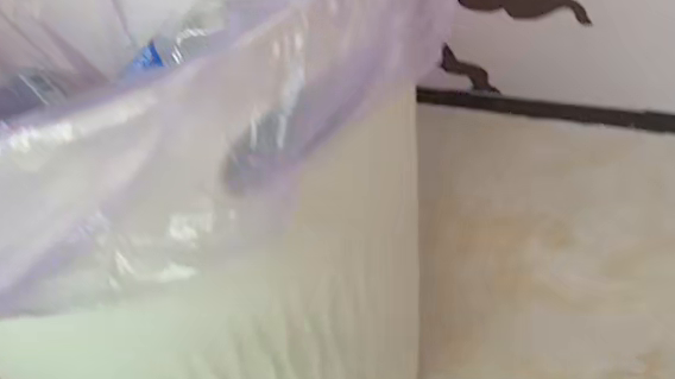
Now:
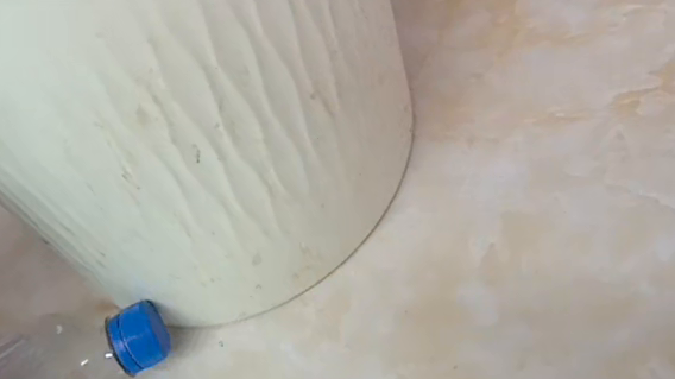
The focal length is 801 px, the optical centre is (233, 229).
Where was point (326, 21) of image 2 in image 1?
[374, 297]
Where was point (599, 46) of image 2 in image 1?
[594, 317]
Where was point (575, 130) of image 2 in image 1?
out of view
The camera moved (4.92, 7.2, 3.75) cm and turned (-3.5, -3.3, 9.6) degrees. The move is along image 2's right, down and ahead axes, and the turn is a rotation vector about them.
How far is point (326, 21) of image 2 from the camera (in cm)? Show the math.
In image 1: (374, 297)
Lens distortion: small, but non-square pixels can throw off triangulation
Estimated depth ~ 32.1 cm
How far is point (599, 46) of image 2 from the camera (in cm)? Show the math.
In image 1: (594, 317)
Lens distortion: small, but non-square pixels can throw off triangulation
Estimated depth ~ 42.5 cm
